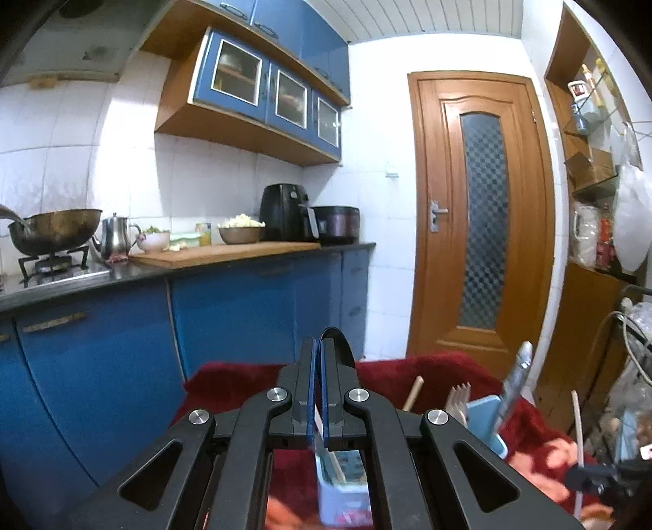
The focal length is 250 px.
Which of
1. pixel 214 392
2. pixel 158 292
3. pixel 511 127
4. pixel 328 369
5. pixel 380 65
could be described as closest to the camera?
pixel 328 369

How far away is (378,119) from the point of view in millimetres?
1348

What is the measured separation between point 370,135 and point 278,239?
931 millimetres

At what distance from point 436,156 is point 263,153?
3.307ft

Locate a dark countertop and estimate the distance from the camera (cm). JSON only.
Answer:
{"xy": [350, 246], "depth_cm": 121.7}

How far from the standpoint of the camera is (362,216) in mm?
1529

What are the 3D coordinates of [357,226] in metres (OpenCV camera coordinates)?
(0.217, -0.307, 1.449)

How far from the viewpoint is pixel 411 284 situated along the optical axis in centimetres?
144.6

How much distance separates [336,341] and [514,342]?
1568 millimetres

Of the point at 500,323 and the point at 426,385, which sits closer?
the point at 426,385

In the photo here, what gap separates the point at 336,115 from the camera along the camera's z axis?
4.587ft

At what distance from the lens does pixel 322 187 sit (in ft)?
5.35

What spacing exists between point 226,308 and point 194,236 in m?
0.46

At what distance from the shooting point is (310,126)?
117.6cm

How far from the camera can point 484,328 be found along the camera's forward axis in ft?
4.11

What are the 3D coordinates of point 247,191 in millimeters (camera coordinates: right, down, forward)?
(-399, -481, 1279)

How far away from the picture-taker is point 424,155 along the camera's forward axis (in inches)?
49.59

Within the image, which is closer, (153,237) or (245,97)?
(153,237)
